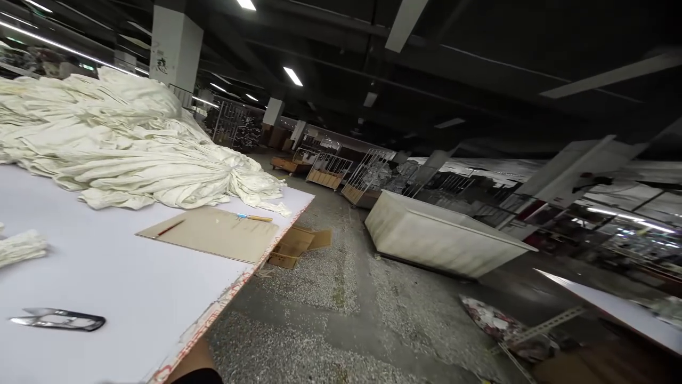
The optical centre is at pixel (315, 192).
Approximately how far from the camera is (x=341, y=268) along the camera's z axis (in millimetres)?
1541

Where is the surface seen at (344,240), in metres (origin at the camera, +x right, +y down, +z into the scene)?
(0.359, 0.802, 2.076)

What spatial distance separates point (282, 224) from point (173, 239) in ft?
1.083

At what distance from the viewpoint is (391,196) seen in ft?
6.324

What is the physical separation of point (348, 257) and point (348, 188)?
2403mm

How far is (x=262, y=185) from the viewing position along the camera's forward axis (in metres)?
0.834

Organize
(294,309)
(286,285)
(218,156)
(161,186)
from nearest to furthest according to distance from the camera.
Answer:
(161,186) → (218,156) → (294,309) → (286,285)

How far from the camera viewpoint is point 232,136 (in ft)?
14.299

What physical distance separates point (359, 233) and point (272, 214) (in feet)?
6.536

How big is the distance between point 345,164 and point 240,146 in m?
3.207

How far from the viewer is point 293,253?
4.213 ft

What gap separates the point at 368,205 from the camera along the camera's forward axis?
362.3 cm

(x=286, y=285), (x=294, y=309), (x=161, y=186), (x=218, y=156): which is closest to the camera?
(x=161, y=186)

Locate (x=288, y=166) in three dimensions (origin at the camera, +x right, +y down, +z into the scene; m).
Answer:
(-0.670, -0.864, 4.221)

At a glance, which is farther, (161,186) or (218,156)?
(218,156)

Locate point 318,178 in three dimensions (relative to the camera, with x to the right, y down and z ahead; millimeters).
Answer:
(80, -420, 3971)

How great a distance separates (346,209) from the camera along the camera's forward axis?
3087mm

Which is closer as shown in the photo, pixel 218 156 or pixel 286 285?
pixel 218 156

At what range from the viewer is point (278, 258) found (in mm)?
1324

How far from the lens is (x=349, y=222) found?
2.589 meters

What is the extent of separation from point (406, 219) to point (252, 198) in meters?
1.414

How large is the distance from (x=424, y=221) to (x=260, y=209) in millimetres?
1489
